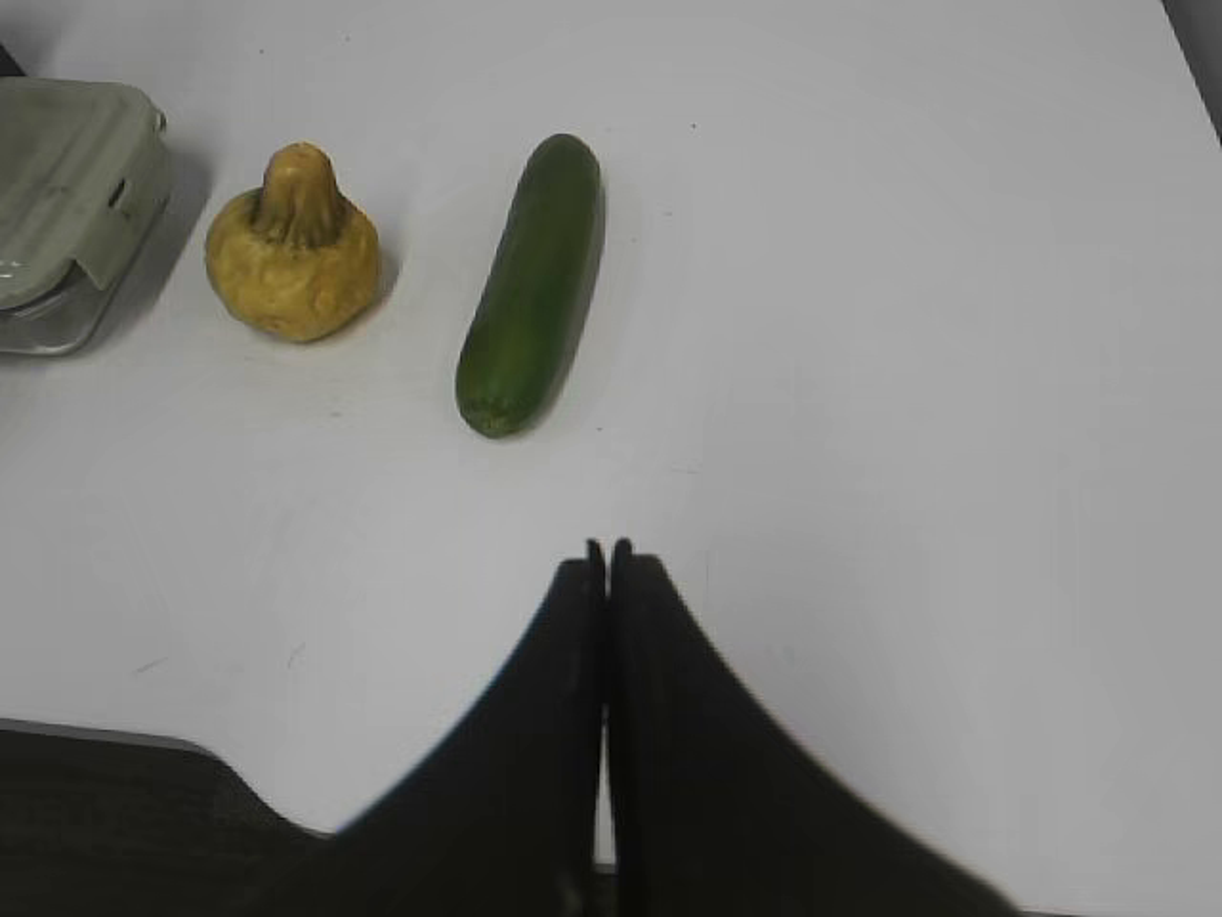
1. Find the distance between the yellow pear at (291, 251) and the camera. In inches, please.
15.3 in or so.
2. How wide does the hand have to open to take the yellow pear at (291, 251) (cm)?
Just about 6.8 cm.
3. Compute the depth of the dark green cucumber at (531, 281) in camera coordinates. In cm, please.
It's 39.8 cm away.
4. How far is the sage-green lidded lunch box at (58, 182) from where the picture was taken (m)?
About 0.402 m from the camera.
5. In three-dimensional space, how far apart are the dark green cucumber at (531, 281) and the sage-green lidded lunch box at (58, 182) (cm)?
About 20.6 cm apart.
